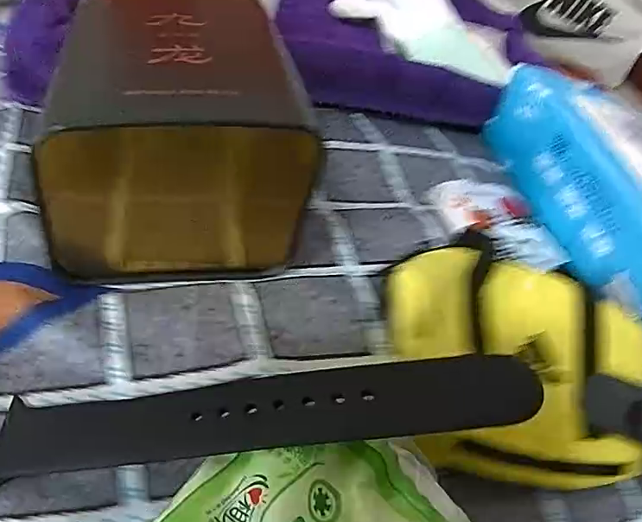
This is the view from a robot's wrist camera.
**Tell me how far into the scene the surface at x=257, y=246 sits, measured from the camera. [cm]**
17.3 cm.

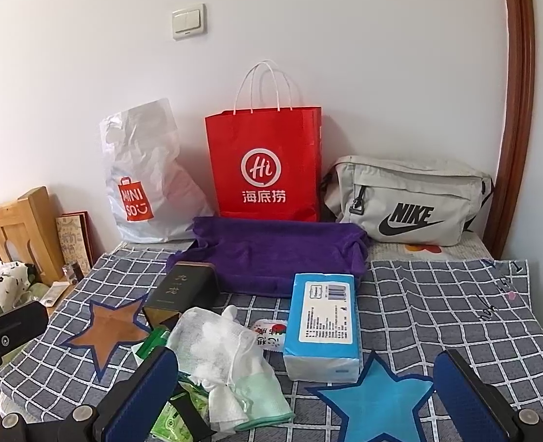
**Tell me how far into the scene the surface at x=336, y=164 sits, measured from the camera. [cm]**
63.7 cm.

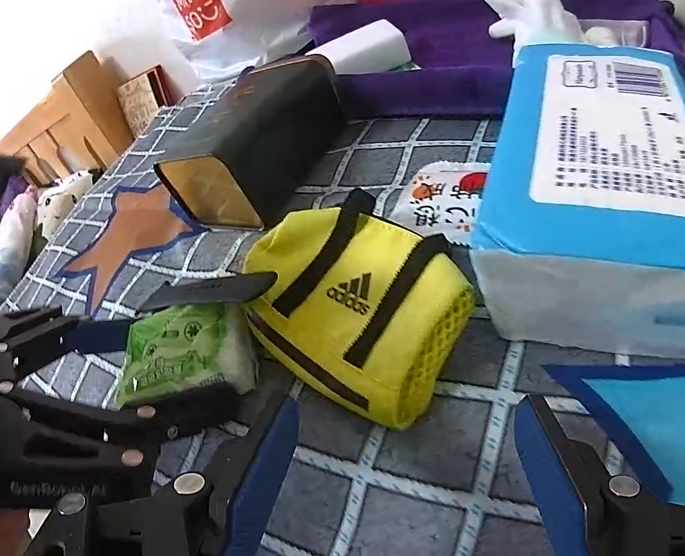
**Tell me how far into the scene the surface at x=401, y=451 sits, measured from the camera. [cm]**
14.6 cm.

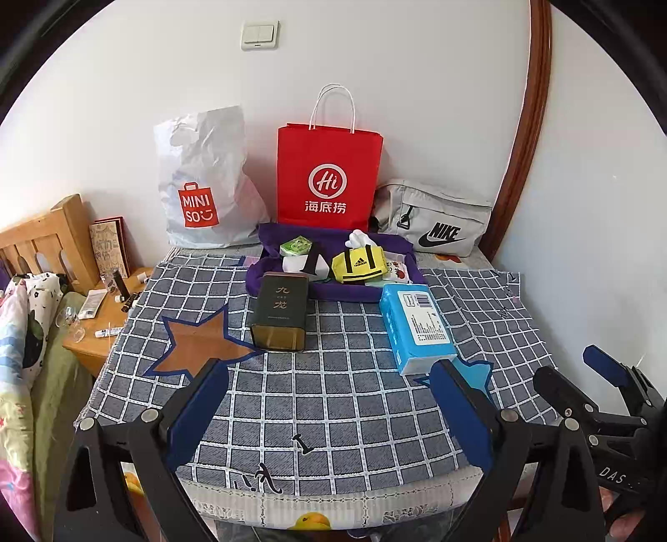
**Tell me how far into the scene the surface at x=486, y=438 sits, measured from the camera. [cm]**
5.9 cm.

